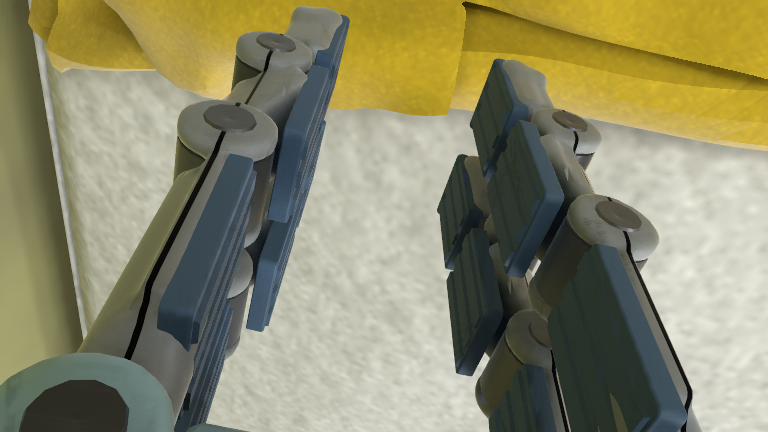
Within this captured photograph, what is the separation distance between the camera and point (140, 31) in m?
0.297

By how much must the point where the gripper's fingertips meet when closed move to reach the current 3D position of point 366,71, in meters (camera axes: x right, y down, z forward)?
(-0.010, -0.047, 0.114)

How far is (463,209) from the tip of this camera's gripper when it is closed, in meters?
0.020

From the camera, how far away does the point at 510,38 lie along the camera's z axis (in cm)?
25.3

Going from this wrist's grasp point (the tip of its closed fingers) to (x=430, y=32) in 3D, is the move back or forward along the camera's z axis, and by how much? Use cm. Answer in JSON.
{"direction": "forward", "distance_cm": 10.6}

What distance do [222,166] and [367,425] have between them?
430mm

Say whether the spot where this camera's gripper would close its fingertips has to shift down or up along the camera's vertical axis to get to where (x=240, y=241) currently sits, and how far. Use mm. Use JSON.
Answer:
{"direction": "down", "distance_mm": 17}

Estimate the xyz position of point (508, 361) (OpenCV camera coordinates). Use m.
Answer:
(0.023, 0.027, 0.116)

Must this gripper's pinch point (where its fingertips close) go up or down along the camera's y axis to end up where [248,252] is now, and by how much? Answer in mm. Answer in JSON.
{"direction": "down", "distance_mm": 21}

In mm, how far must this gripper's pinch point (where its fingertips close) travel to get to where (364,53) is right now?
122

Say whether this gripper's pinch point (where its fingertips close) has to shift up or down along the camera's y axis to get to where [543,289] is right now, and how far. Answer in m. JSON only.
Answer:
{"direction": "down", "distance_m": 0.026}

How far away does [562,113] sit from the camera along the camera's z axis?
5.14 inches

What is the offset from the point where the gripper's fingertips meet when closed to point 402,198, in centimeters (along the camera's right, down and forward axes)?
(0.8, 0.4, 20.2)

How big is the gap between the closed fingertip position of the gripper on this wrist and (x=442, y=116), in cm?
17.6

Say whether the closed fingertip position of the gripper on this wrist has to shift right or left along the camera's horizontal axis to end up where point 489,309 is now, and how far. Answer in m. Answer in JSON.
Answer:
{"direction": "right", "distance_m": 0.017}

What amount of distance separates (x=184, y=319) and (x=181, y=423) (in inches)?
1.08

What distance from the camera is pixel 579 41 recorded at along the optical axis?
249 mm

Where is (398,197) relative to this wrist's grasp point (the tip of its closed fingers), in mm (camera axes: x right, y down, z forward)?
(5, 3, 202)

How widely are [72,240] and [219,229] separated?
1.595 ft

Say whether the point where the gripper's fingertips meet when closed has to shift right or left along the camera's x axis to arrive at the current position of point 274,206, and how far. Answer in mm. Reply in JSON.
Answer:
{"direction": "left", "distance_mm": 22}
